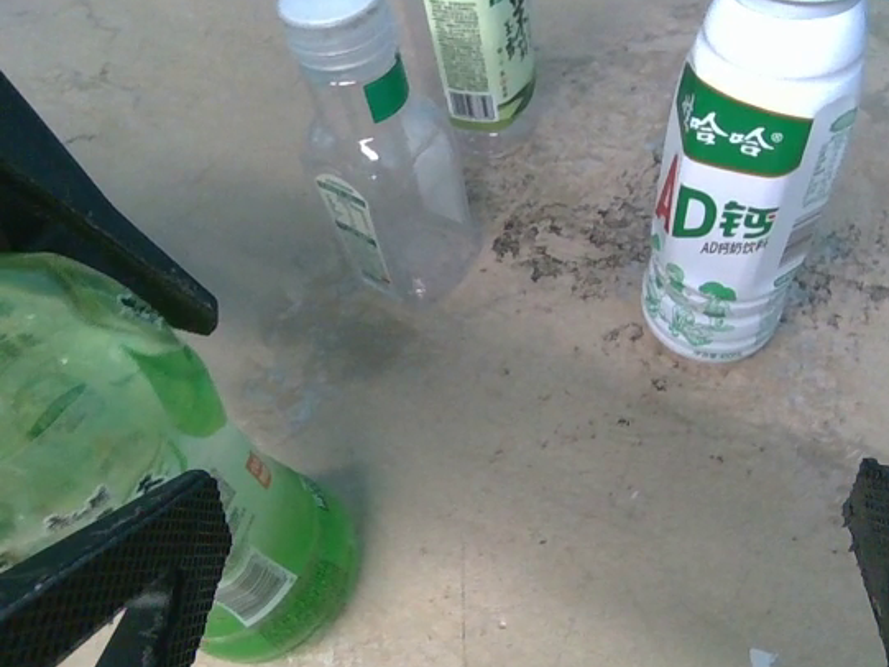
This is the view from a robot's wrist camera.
(1) In a Cartesian frame with y pointing up over the image, would subtracting the y of the white bottle at 756,140 from the y of the green bottle at 115,452 give a negative or positive number? Answer in JSON.
Solution: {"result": "negative"}
(2) Suppose the green bottle at 115,452 is to be moved into the white bottle at 756,140's column of the photo. Is the needed shift toward the left? Answer in JSON.
Solution: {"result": "no"}
(3) If you slide a sheet of paper up over the printed photo from its bottom edge, which of the white bottle at 756,140 or the green bottle at 115,452 gets hidden first? Answer in JSON.
Solution: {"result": "the green bottle"}
(4) Held up as a printed transparency and seen from its printed side, which side of the white bottle at 756,140 would the green bottle at 115,452 be on, right or left? Answer in JSON.
Solution: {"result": "left"}
(5) Suppose a depth-based mist overlay is applied to the picture. Which of the green bottle at 115,452 or the white bottle at 756,140 would be hidden less by the mist? Answer in JSON.
Solution: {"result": "the green bottle"}
